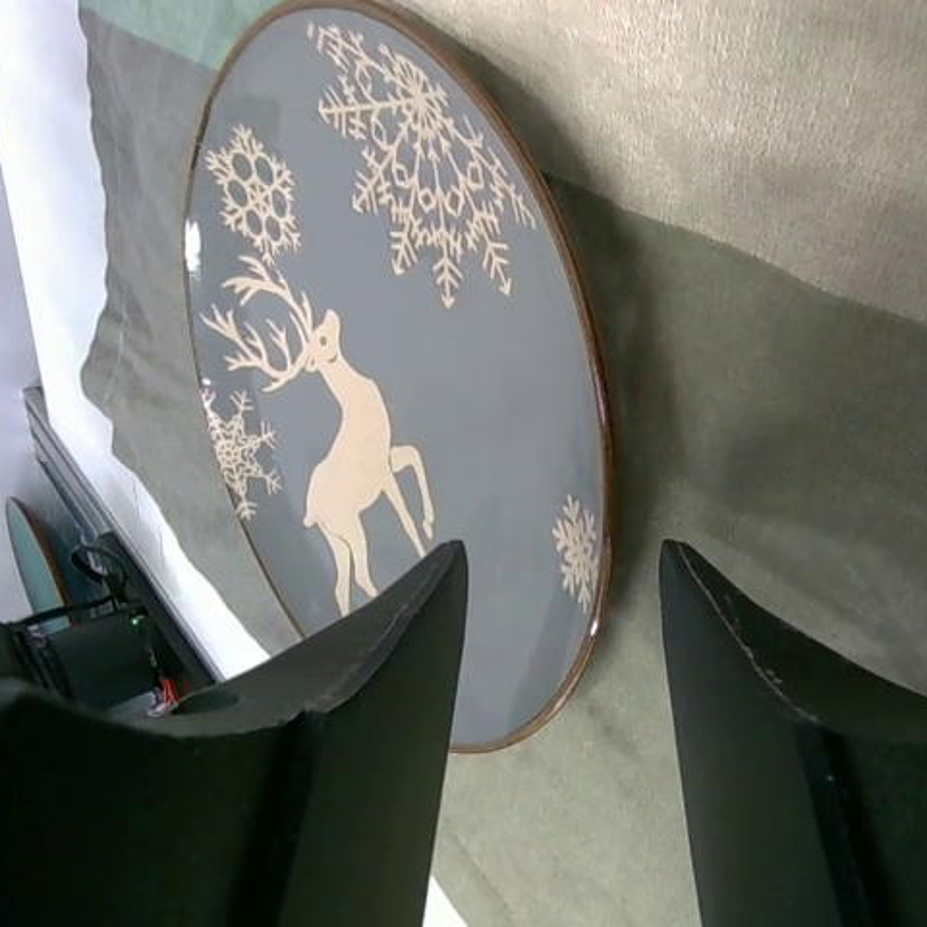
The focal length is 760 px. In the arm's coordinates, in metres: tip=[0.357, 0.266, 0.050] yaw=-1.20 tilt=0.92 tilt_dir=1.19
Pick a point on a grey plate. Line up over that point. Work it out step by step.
Grey plate: pixel (404, 391)
Going straight down, the gripper lands at: (660, 519)
Offset right in the image ~ -0.096 m
Offset up in the image ~ 0.017 m
Image right, in the arm's axes = (cos(yaw), sin(yaw)) = (cos(-1.20), sin(-1.20)) = (0.362, -0.932)
Image up, in the arm's axes = (-sin(yaw), cos(yaw)) = (0.932, 0.362)
Move = offset right * image right + offset up * image up = -0.096 * (0.362, -0.932) + 0.017 * (0.932, 0.362) = (-0.019, 0.096) m
New position = tip + move = (0.357, 0.266) + (-0.019, 0.096) = (0.338, 0.362) m
Length of the move = sqrt((-0.019)**2 + 0.096**2) = 0.098 m
Lined up already (within 0.02 m)? 0.098 >= 0.02, so no
